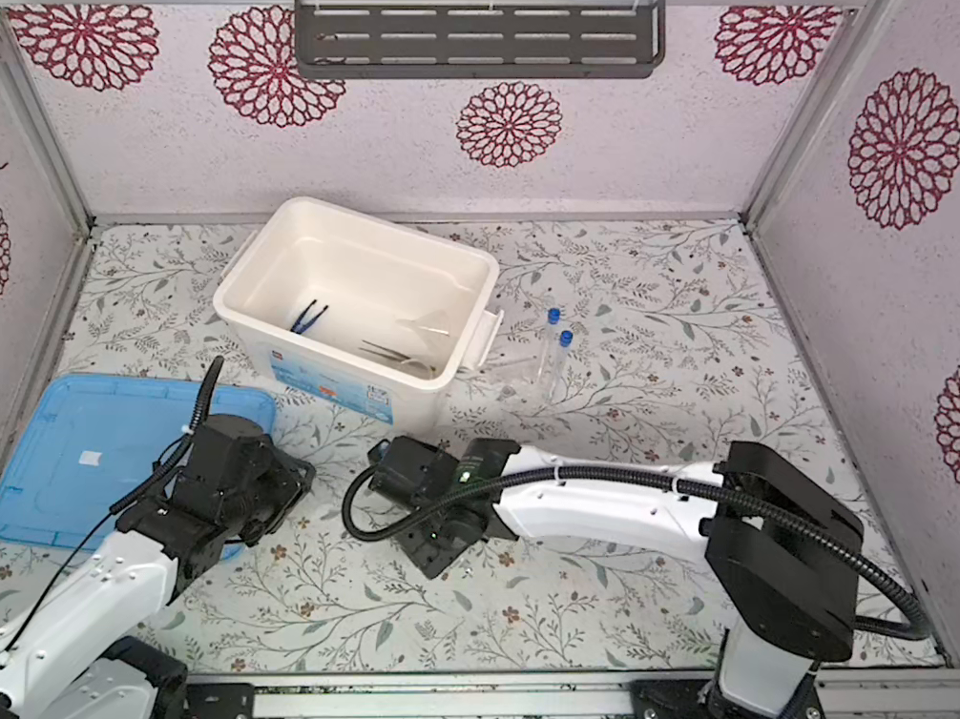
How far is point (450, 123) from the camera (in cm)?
114.6
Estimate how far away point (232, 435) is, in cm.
66.9
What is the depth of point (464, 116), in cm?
113.8
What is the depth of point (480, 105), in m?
1.12
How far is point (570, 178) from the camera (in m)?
1.23
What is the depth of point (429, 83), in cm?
109.0
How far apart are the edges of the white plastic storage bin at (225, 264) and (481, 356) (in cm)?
35.8
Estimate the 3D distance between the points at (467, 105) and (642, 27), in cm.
28.3
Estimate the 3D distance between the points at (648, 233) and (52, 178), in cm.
101.4
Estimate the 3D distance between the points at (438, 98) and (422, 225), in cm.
22.7
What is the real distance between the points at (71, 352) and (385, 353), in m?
0.47
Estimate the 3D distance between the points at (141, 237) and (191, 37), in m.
0.36
